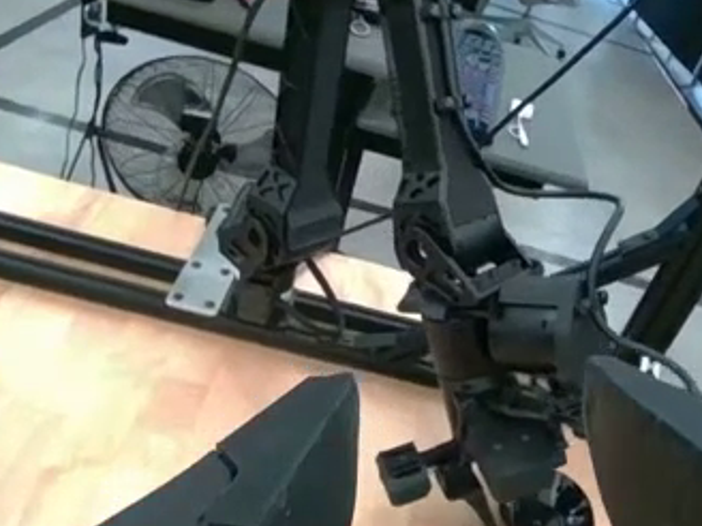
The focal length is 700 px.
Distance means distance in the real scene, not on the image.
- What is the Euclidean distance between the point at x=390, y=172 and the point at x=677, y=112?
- 266.8 centimeters
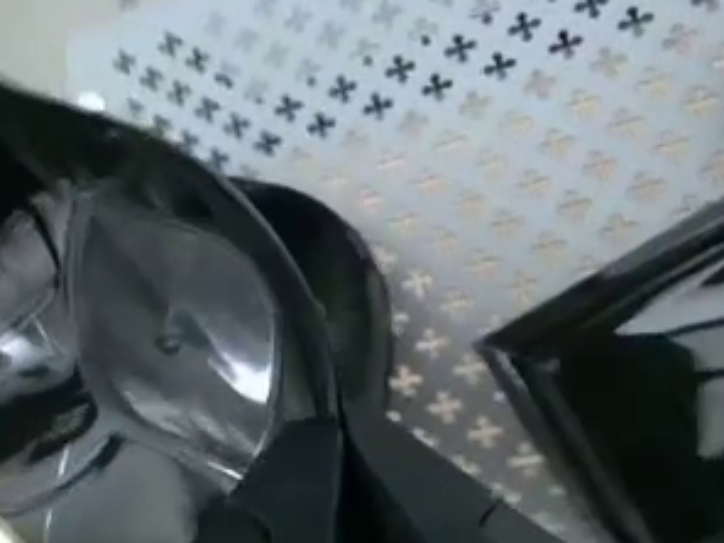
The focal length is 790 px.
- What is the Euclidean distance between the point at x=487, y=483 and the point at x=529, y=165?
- 7.8 centimeters
